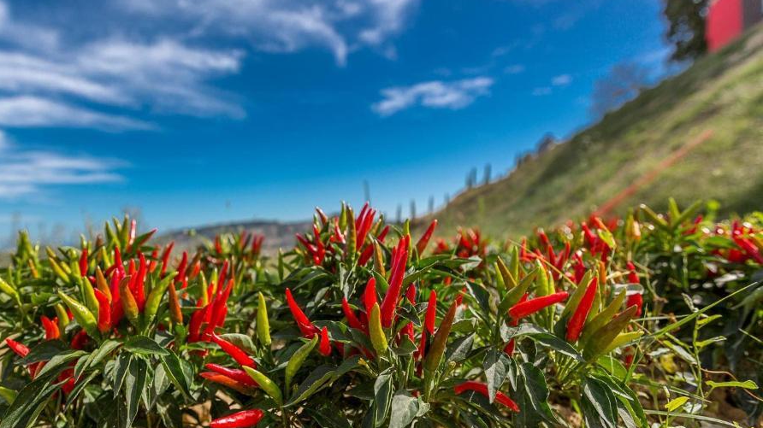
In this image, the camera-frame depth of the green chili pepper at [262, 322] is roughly 17.3 in.
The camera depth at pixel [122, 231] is 24.8 in.
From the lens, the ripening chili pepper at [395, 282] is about 16.0 in away.
